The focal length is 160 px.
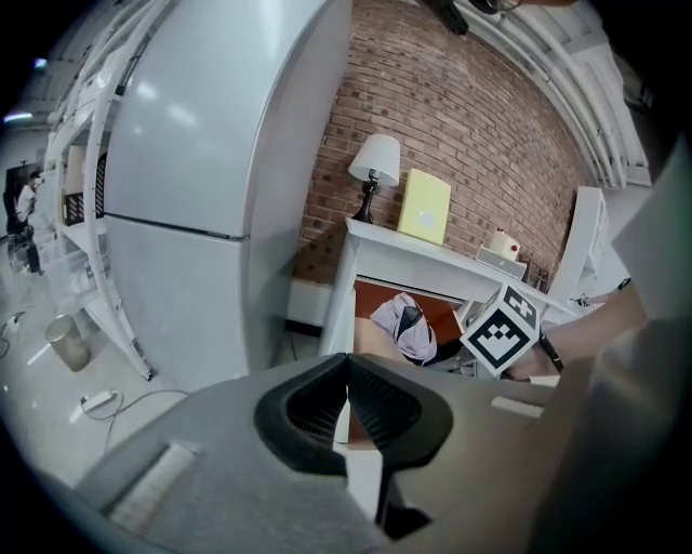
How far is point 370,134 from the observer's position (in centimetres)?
63.0

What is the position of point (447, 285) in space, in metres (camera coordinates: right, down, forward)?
(0.226, 0.021, 0.329)

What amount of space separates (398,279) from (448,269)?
4.42 inches

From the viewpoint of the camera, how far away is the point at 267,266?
40.3 centimetres

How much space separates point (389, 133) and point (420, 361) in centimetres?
91.9

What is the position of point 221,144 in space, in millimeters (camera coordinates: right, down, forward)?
(-179, -189, 162)

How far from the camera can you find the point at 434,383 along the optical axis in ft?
0.211

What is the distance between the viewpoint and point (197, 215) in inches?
7.71

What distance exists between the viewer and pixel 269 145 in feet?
0.702

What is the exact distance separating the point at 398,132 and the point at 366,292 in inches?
31.85

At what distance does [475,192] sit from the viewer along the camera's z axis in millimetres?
724

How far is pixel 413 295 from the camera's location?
357 millimetres

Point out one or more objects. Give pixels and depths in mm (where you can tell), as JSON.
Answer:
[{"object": "tall white fridge", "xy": [207, 162]}, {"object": "lamp", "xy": [375, 162], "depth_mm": 518}, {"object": "umbrella", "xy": [407, 326], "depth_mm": 242}, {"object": "yellow box", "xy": [425, 206], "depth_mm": 679}]

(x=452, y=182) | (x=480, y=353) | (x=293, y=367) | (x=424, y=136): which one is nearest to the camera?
(x=293, y=367)

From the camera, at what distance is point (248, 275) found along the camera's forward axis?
28.4cm

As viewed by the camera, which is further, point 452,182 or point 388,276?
point 452,182

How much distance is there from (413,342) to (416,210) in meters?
0.639

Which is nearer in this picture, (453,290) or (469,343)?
(469,343)
